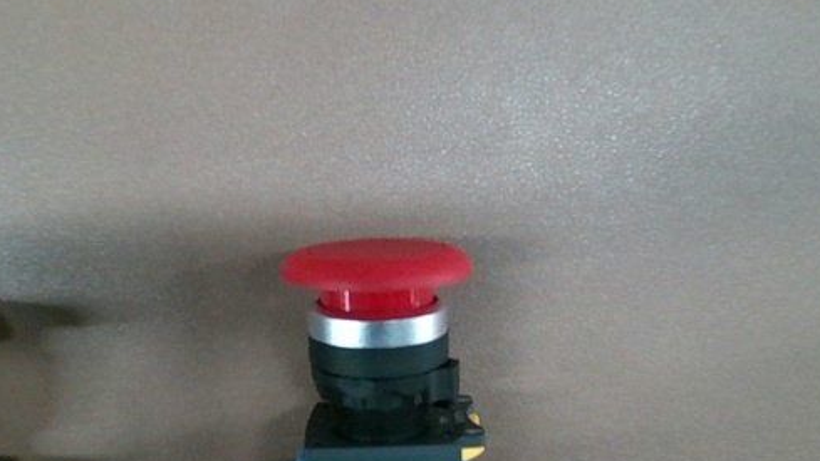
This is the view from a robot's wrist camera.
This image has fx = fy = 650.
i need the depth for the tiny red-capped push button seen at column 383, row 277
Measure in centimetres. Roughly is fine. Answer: Maybe 13 cm.
